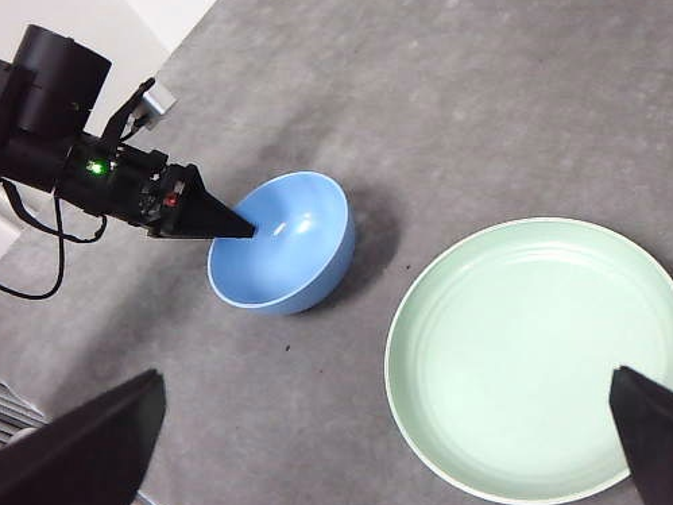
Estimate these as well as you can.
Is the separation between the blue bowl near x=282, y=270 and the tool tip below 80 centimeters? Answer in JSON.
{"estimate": true}
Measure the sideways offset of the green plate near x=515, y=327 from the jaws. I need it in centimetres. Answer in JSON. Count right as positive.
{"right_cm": 9.0}
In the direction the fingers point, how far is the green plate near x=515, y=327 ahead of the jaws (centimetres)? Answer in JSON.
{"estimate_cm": 27.0}
